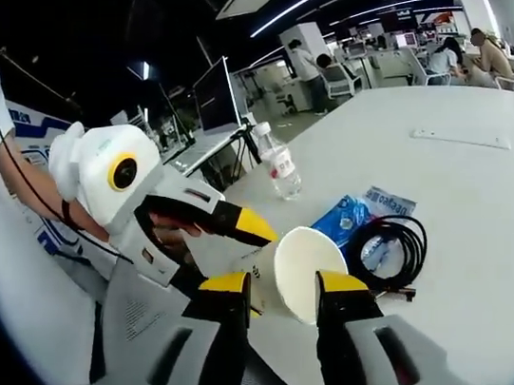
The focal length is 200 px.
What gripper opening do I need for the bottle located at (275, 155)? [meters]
0.055 m
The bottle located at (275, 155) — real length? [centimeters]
17.2 cm
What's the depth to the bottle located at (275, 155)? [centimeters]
38.8 cm
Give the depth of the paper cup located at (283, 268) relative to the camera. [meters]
0.106 m
